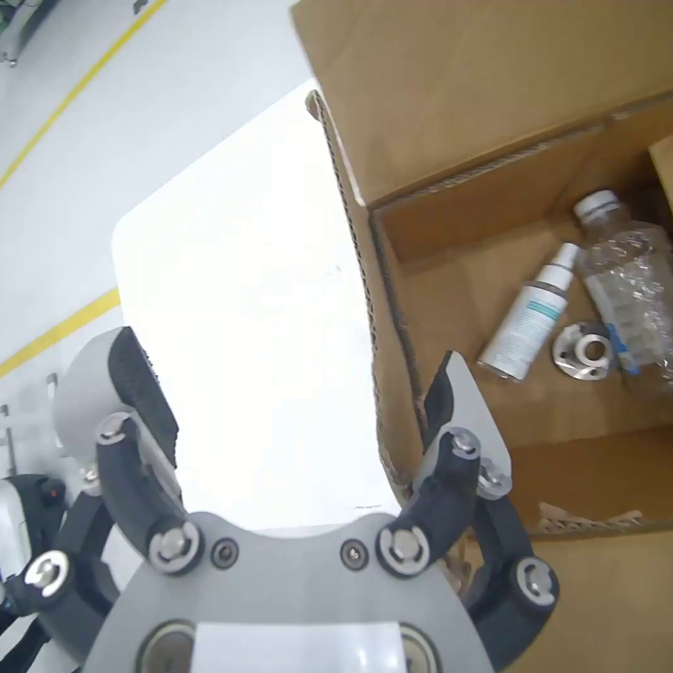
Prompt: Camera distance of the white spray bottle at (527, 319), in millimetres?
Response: About 274 millimetres.

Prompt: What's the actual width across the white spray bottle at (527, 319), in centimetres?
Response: About 4.0 centimetres.

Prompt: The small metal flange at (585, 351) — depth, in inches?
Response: About 10.9 inches.

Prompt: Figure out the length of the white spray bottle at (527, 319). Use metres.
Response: About 0.137 metres.

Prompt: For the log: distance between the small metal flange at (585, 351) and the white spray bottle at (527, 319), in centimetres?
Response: About 7.0 centimetres.

